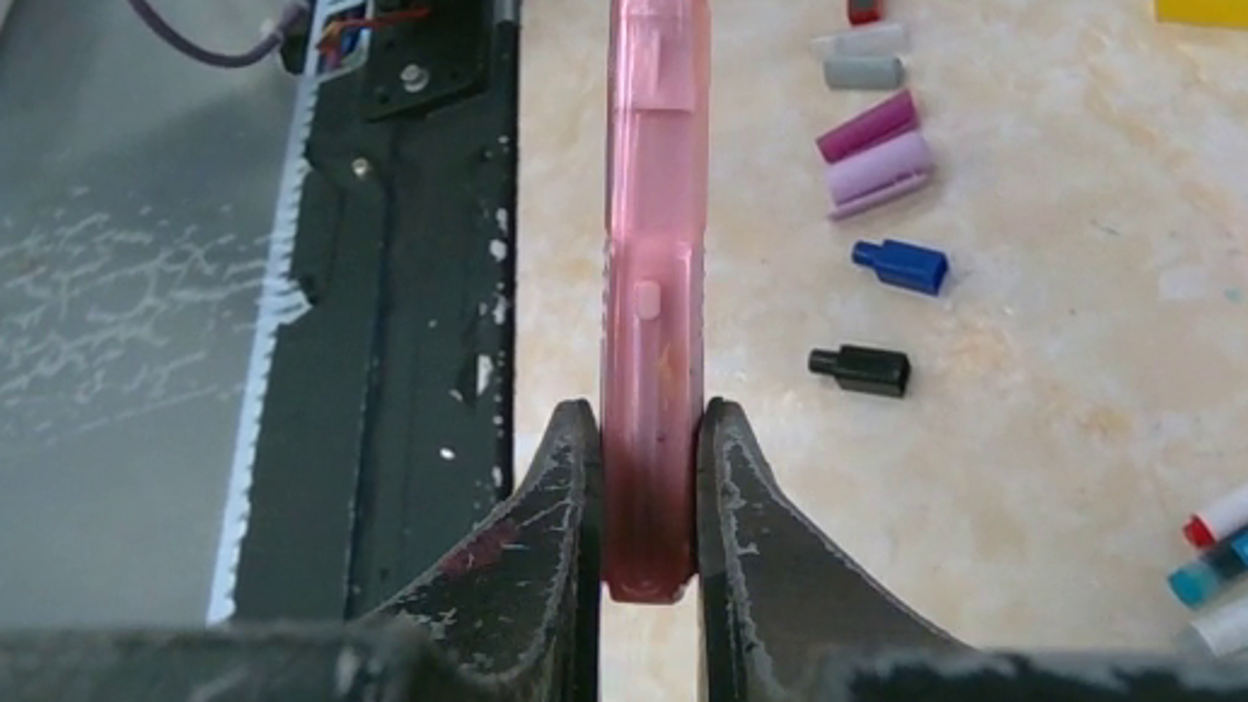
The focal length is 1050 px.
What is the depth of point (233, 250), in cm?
51.6
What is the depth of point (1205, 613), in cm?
28.8
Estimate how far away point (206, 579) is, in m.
0.418
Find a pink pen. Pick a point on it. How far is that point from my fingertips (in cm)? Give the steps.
Where the fingertips would meet: at (661, 430), depth ~ 14.9 cm
Pink pen: at (656, 328), depth ~ 12.7 cm
Forward = object depth - fingertip depth = 12.7 - 14.9 = -2.2 cm
Right of the fingertips ~ 0.0 cm
Down from the fingertips ~ -1.5 cm
Distance = sqrt(forward**2 + right**2 + down**2) = sqrt((-2.2)**2 + 0.0**2 + (-1.5)**2) = 2.7 cm
